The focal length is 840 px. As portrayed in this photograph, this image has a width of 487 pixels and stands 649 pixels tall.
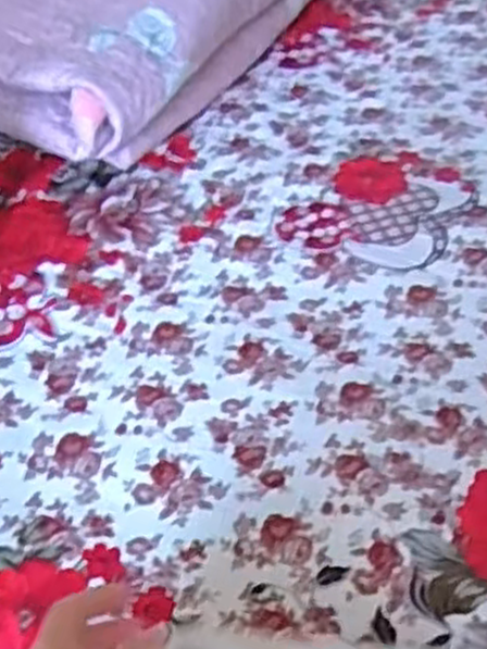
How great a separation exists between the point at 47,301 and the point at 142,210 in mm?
161

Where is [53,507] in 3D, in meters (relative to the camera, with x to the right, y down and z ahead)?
(-0.137, 0.132, 0.595)

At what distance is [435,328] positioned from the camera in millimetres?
748

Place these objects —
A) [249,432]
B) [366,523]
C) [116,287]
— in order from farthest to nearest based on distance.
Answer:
[116,287], [249,432], [366,523]

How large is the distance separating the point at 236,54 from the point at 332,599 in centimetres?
74.7

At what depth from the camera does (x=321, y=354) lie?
0.717 metres

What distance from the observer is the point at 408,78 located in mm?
1101

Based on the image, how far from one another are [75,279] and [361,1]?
27.44 inches

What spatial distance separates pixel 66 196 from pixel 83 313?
192 mm

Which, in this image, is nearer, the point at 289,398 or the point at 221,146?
the point at 289,398

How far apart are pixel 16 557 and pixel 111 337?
233 millimetres

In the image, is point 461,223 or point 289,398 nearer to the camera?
point 289,398

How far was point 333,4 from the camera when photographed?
125.7 cm

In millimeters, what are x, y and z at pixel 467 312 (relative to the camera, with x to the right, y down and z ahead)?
(199, -8, 766)

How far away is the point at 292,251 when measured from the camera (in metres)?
0.829

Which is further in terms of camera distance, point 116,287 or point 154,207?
point 154,207

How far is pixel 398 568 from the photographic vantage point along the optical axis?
1.819 feet

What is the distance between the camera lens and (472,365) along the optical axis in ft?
2.333

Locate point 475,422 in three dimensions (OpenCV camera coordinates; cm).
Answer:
(18.2, 7.8, 66.3)

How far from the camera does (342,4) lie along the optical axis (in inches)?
49.50

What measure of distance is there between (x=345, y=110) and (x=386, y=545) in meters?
0.617

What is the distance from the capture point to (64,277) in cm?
79.0

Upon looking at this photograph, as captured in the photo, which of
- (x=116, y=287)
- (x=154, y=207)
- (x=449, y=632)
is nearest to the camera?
(x=449, y=632)
